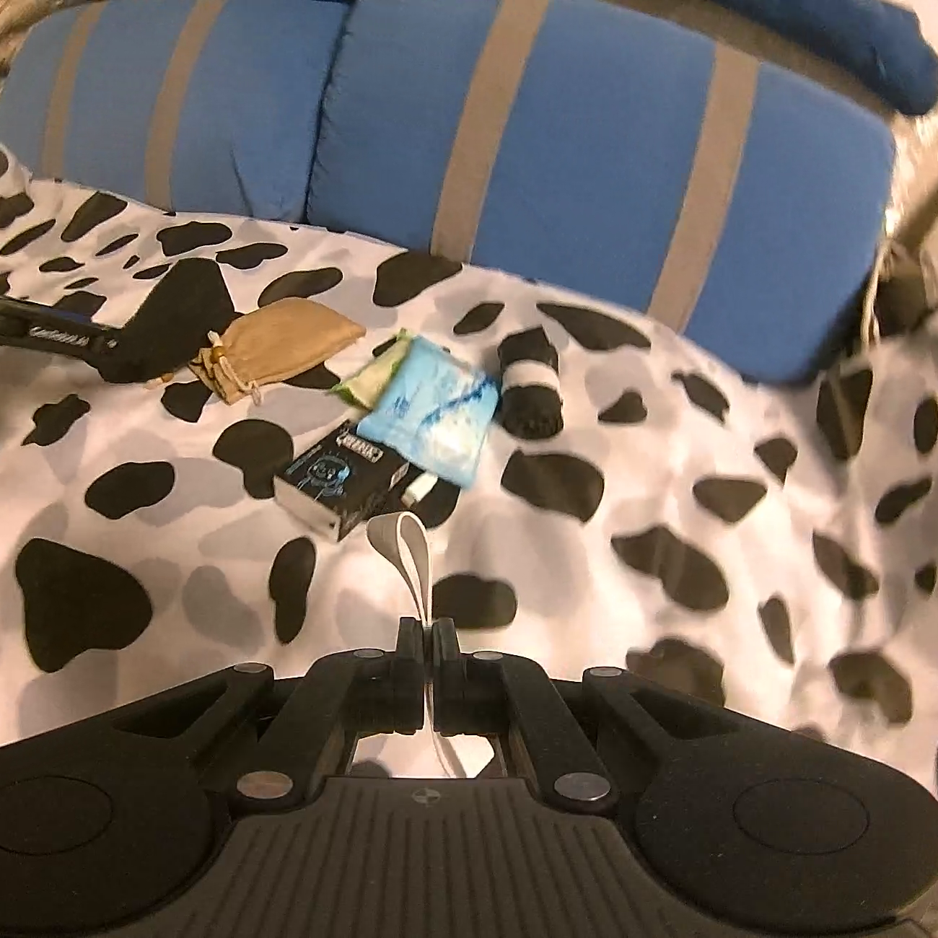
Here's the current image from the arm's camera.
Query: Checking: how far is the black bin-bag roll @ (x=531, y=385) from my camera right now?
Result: ~374 mm.
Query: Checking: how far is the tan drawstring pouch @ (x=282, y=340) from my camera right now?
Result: ~401 mm.
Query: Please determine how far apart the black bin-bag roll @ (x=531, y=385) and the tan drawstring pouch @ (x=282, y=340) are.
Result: ~194 mm.
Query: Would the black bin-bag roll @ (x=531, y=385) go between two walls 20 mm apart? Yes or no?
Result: No.
